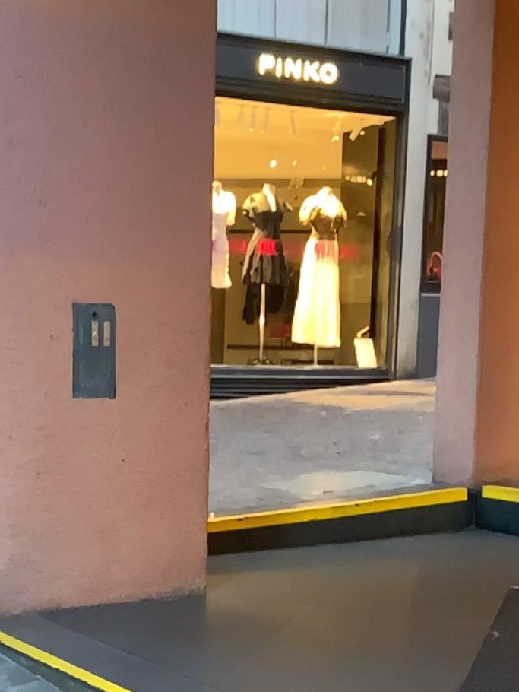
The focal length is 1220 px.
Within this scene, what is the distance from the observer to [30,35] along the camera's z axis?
376 cm

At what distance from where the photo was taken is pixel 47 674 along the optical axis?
3.23 m

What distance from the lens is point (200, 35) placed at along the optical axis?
4126 mm

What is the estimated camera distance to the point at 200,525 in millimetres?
4309

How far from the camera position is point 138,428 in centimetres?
403

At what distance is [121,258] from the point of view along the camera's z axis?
13.0 feet

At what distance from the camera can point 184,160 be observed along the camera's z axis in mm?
4118

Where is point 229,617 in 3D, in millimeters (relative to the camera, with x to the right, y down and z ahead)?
(-93, 859, 3814)

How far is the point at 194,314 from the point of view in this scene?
4.14 metres

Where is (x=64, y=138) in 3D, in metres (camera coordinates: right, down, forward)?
(-0.61, -0.64, 3.84)

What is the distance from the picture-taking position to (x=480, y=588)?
4313mm
